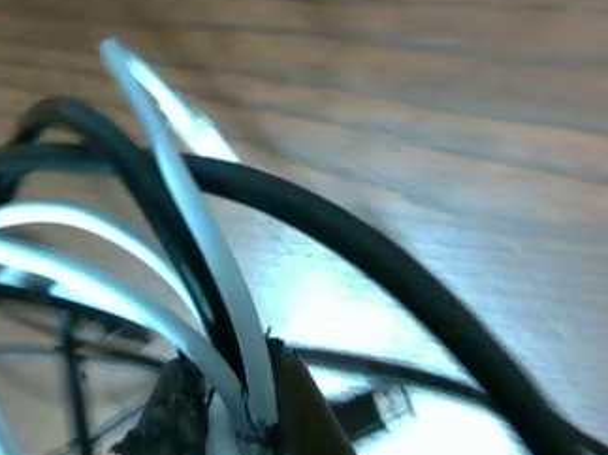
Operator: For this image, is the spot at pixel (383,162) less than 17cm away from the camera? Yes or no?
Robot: no
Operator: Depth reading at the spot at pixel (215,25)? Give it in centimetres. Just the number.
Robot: 22
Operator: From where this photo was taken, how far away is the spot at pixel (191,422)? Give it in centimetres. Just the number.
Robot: 7
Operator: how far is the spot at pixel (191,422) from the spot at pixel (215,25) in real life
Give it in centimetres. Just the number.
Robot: 18
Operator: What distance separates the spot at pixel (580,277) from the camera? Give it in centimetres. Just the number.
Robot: 22
